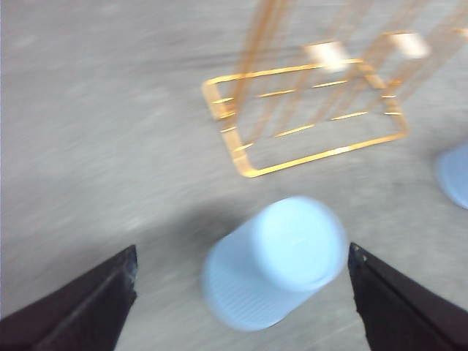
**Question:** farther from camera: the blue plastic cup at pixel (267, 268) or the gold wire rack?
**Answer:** the gold wire rack

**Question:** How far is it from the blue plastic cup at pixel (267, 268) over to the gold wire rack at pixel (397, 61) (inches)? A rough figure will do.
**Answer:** approx. 17 inches

